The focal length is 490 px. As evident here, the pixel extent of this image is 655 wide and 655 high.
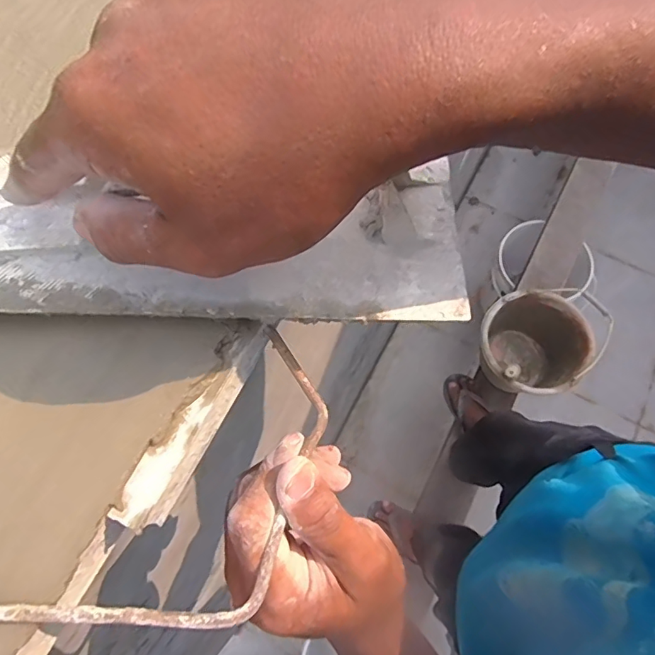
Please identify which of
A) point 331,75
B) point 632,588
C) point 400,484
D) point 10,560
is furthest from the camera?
point 400,484

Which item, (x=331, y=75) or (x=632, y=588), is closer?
(x=331, y=75)

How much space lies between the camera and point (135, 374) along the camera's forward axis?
0.655 feet

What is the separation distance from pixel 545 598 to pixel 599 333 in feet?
3.333

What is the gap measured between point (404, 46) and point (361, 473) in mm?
1586

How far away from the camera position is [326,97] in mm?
112

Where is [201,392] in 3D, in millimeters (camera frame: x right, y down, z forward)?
(-52, 27, 203)

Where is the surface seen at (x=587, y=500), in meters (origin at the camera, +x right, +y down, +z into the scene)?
(0.186, 0.123, 0.353)

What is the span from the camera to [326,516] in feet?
0.652

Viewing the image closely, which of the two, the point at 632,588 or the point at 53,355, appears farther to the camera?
the point at 632,588

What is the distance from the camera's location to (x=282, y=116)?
0.376 ft

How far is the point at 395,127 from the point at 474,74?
20 mm

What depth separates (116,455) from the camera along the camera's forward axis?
194mm

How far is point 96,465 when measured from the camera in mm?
193

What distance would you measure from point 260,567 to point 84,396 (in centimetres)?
9.7

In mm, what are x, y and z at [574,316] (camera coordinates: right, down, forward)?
(596, -27, 1194)

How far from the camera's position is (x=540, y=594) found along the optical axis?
30.5 centimetres

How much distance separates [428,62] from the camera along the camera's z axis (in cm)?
10.9

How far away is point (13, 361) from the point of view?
7.77 inches

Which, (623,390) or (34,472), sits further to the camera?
(623,390)

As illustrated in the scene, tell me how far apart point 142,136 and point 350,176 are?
0.168ft

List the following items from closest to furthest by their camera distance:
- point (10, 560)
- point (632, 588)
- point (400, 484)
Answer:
point (10, 560)
point (632, 588)
point (400, 484)

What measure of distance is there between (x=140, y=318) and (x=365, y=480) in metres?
1.493
